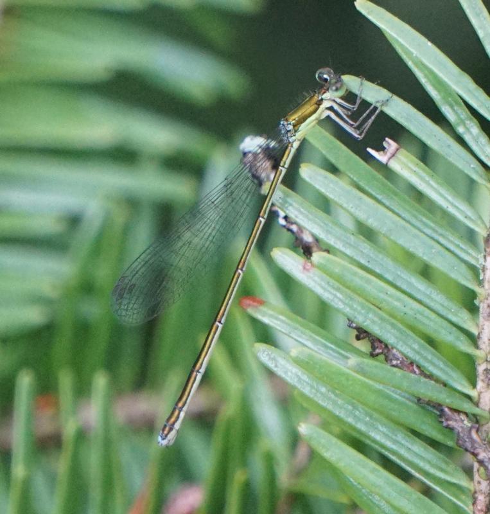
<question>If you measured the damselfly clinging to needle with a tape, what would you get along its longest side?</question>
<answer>Around 2.9 centimeters, longest side.</answer>
